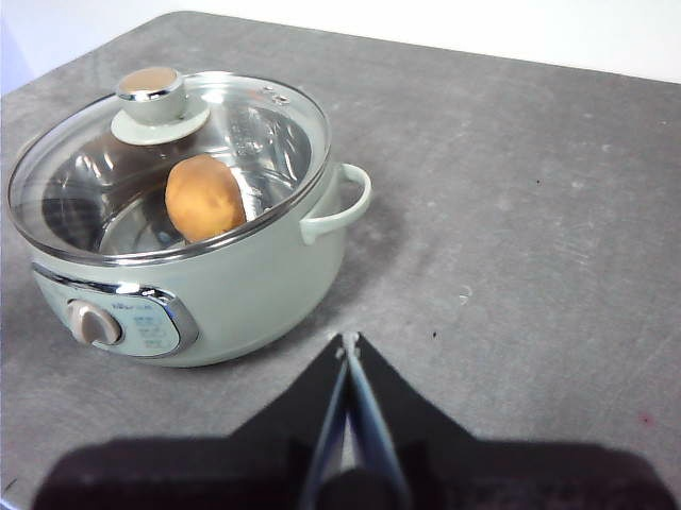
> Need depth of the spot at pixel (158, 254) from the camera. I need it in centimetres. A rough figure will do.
29
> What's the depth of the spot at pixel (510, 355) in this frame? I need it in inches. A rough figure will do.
15
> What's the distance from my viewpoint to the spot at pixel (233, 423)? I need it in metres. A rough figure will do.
0.36
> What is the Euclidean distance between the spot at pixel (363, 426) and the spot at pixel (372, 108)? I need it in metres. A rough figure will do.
0.61
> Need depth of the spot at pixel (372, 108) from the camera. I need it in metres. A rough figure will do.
0.66
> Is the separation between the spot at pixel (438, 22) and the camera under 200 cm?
yep
